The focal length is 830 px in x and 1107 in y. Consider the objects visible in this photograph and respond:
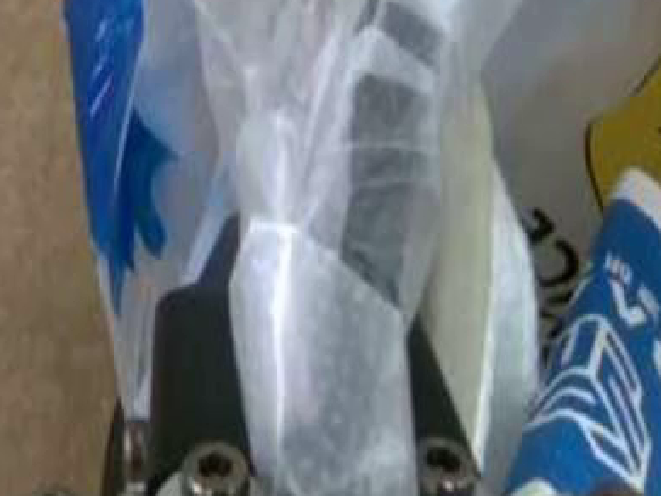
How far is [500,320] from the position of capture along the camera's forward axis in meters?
0.14

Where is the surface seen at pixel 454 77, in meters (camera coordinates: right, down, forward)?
(0.016, -0.017, 0.117)

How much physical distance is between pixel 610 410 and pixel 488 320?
0.068ft

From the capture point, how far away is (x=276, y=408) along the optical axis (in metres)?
0.10

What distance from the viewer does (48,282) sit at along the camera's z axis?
38.9 cm

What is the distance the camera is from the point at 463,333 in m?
0.13

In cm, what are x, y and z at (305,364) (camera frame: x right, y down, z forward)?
(-0.3, 1.1, 10.2)

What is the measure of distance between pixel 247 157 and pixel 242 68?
0.033 feet

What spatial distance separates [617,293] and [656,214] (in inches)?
1.15

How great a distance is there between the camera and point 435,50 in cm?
11.4

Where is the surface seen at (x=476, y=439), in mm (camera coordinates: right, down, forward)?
(21, 22, 129)

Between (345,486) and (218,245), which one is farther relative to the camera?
(218,245)

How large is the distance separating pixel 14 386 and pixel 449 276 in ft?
0.96

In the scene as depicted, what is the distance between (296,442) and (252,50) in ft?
0.14

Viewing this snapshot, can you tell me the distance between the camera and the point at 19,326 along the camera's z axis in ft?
1.24

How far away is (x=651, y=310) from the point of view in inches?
6.20

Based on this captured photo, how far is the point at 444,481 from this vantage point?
0.10 meters

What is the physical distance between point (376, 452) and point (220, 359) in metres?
0.03

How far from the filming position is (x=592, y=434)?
130 mm
